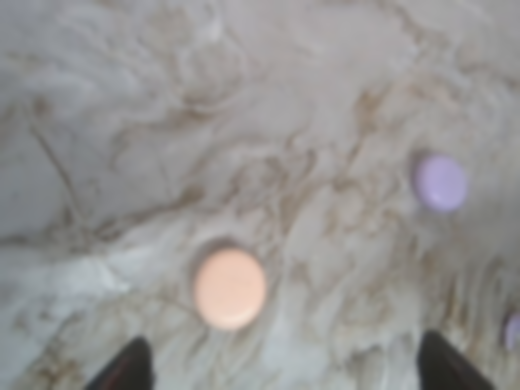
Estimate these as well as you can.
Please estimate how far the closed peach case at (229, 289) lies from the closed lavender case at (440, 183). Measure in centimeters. 20.2
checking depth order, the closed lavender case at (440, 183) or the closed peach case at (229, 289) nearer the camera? closed peach case
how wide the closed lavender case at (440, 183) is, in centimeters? 5.1
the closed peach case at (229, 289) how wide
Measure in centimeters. 4.9
